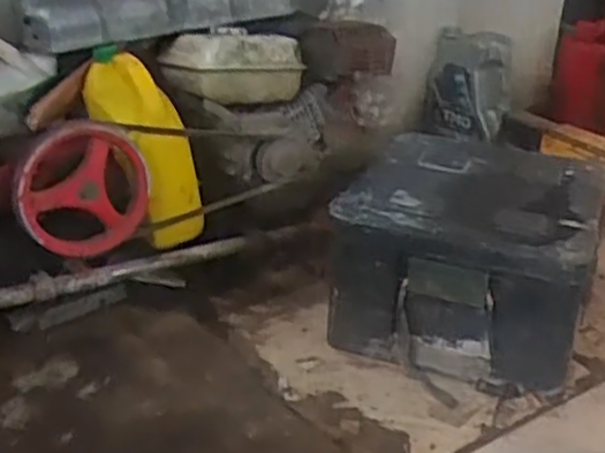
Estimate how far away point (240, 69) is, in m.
1.22
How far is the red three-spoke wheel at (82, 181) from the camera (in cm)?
110.4
